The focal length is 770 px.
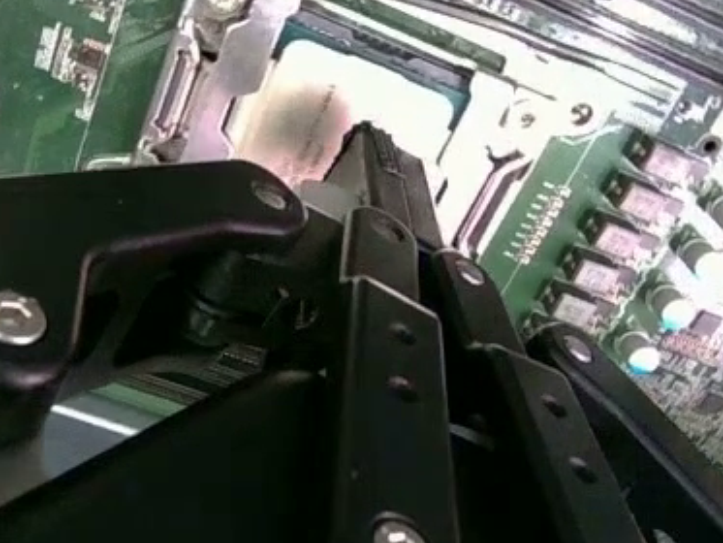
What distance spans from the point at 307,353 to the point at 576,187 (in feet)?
0.34

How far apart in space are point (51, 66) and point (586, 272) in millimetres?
132

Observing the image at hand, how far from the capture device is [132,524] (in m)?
0.07

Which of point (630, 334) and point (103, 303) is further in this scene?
point (630, 334)

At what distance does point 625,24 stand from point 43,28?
12.4 cm

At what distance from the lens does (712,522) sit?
10.0 centimetres

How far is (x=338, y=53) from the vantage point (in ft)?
0.52

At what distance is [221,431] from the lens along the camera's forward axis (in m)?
0.08

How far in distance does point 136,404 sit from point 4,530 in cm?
15.9

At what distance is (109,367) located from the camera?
100 millimetres

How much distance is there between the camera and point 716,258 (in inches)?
7.24

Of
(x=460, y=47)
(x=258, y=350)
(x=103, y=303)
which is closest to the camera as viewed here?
(x=103, y=303)

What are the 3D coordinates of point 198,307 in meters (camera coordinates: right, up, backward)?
(-0.023, -0.005, -0.110)

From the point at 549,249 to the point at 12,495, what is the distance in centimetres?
14.6

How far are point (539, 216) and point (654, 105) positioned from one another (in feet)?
0.12

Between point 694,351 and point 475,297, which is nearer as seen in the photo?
point 475,297

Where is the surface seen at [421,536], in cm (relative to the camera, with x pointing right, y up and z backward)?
(0.5, -2.3, -6.9)

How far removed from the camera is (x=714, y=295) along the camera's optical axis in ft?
0.65

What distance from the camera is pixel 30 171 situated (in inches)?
7.00

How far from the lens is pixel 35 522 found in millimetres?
61

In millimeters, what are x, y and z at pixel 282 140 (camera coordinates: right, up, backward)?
(-18, 29, -167)

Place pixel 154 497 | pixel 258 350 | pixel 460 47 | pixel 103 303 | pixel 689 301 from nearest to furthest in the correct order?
pixel 154 497 → pixel 103 303 → pixel 258 350 → pixel 460 47 → pixel 689 301

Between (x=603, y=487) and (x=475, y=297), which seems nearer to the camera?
(x=603, y=487)
